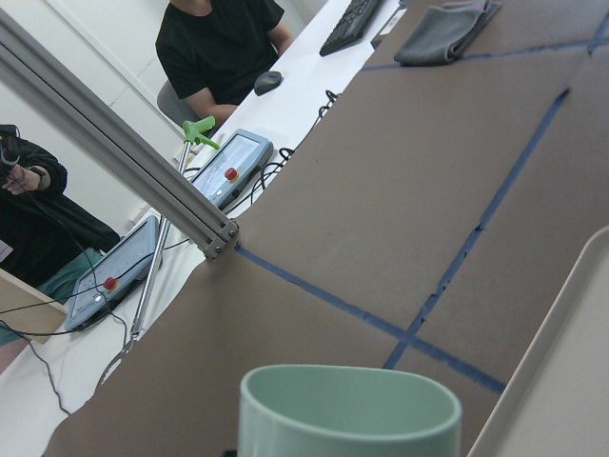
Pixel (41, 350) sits 115.8cm from the camera.
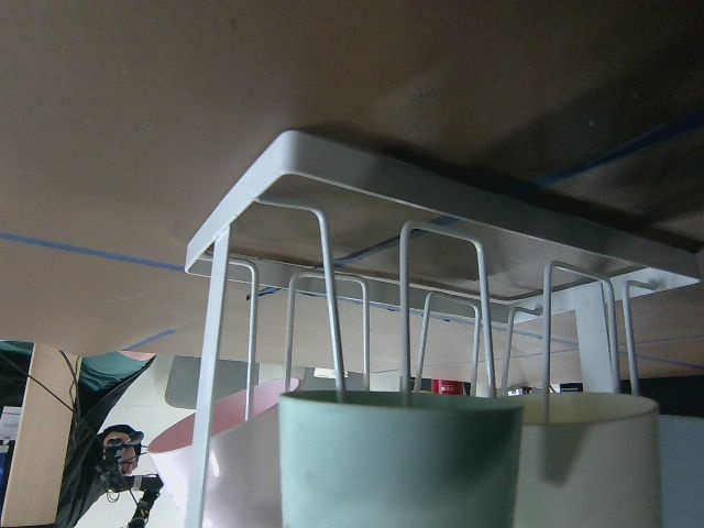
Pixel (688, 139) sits 15.6cm from the camera.
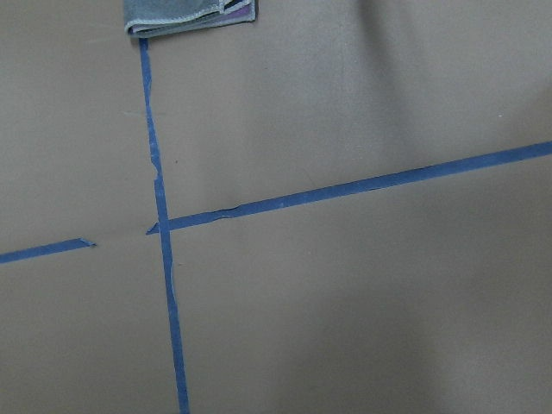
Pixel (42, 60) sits 42.5cm from the camera.
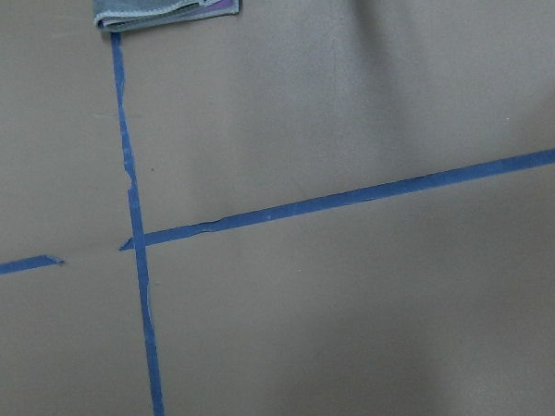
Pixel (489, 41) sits 31.2cm from the camera.
